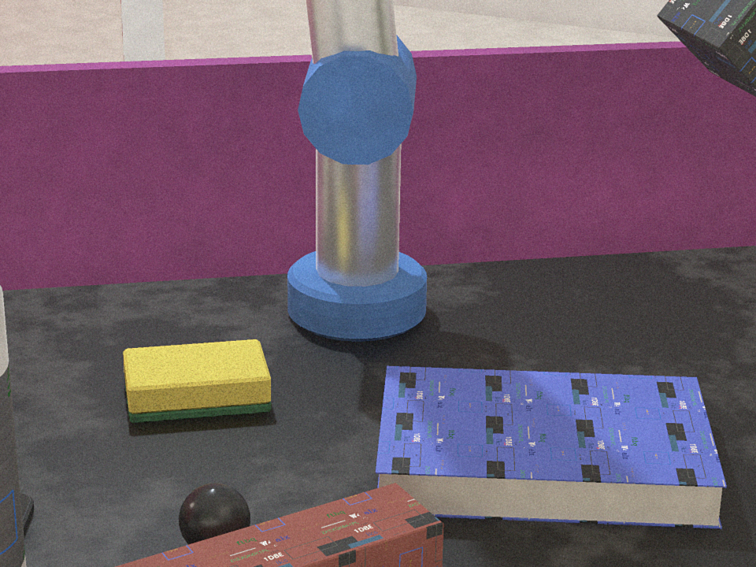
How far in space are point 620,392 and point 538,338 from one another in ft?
0.476

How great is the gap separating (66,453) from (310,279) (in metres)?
0.244

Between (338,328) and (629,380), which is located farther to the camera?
(338,328)

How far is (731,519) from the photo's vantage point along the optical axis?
3.136ft

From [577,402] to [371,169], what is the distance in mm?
228

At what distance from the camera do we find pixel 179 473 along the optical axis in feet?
3.262

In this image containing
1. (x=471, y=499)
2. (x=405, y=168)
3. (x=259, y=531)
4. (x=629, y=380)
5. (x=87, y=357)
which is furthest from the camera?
(x=405, y=168)

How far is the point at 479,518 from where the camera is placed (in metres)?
0.952

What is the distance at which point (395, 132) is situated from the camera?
43.58 inches

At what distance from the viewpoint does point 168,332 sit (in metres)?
1.174

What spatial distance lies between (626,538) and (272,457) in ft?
0.738

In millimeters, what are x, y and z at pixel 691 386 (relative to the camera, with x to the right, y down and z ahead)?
(201, 66, 1048)

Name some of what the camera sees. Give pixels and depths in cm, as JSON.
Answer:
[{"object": "ball", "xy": [213, 513], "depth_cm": 89.2}]

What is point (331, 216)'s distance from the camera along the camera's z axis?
1.153m

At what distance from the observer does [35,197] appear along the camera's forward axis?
1393mm

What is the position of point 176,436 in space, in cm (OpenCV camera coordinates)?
(-12.8, 9.7, 103.6)

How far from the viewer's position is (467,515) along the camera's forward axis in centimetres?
95.4

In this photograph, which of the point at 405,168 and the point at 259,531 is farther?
the point at 405,168
